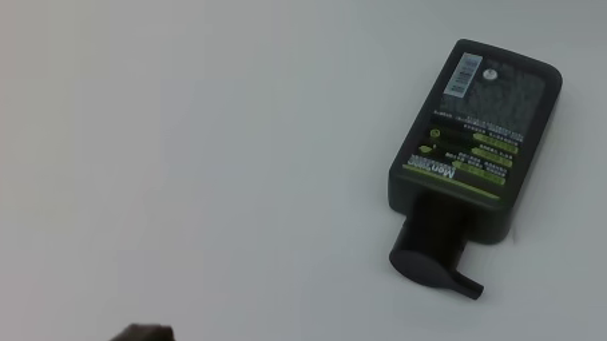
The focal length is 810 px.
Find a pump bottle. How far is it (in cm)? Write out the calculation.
Pixel: (477, 143)
Edge pixels: (403, 144), (523, 188)
Span in the image = sqrt((523 - 403)**2 + (188 - 144)**2) = 128 px
Physical span ~ 6.5 cm
Depth = focal length * physical span / span in the image = 810 * 6.5 / 128 = 41.1 cm
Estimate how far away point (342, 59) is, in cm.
48.9
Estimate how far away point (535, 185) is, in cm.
44.1
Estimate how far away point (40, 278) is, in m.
0.40
